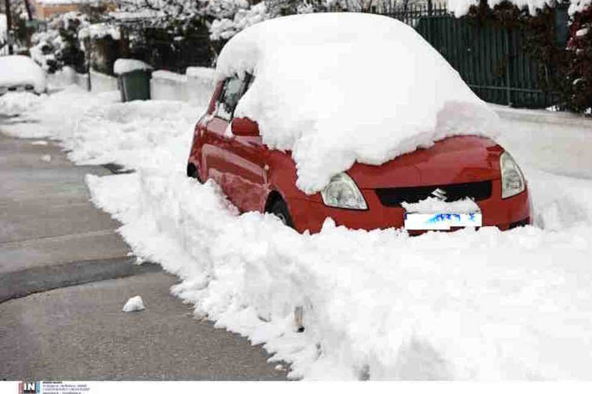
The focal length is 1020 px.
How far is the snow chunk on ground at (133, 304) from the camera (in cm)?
602.0
